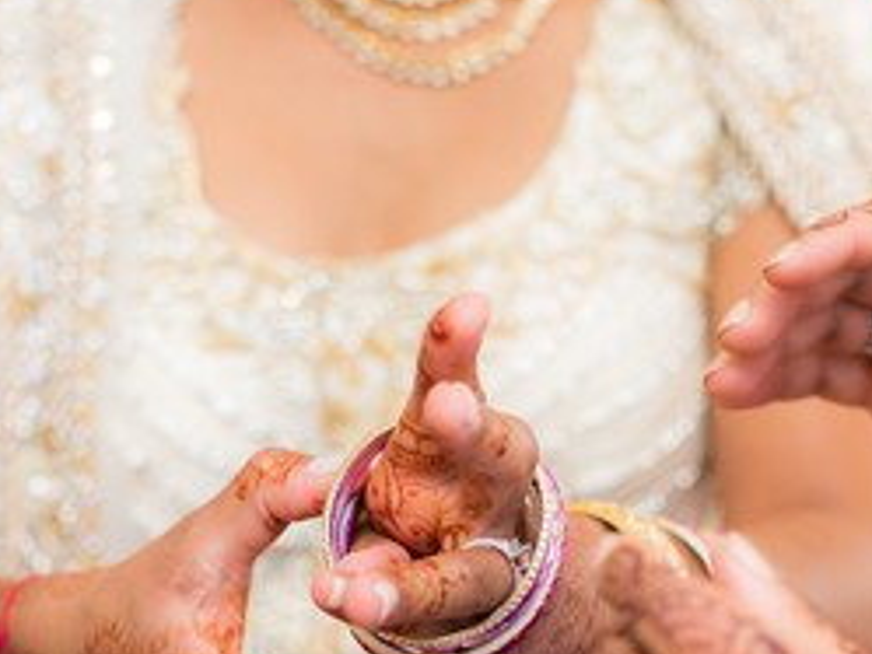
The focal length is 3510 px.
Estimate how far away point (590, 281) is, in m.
1.354
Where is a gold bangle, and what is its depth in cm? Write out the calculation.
Position in the image: (653, 536)
Endpoints: (576, 501), (712, 564)
Apparent size = sqrt((712 - 576)**2 + (564 - 501)**2) = 150 px
Physical size ~ 4.4 cm
Distance from the camera = focal length * physical size / apparent size = 3510 * 4.4 / 150 = 103.0 cm
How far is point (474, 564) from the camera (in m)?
0.995
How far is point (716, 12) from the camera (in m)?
1.379
